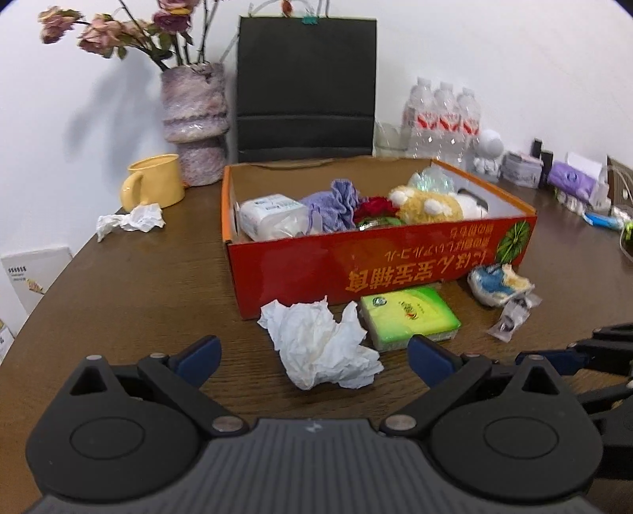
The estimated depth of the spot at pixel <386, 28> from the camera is 19.3 in.
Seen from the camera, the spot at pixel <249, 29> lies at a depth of 15.4 in.
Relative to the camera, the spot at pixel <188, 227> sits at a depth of 15.0 in.
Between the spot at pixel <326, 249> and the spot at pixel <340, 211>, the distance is 4.2 in.
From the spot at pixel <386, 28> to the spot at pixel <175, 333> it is 27.6 in.
